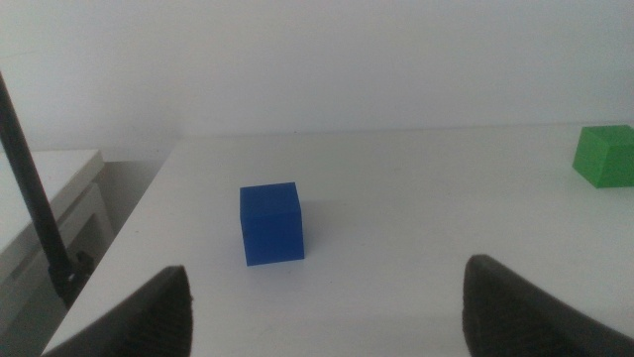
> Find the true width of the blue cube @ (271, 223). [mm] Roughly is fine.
48 millimeters.
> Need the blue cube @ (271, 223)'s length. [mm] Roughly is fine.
67 millimeters.
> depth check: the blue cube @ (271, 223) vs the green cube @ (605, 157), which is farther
The green cube.
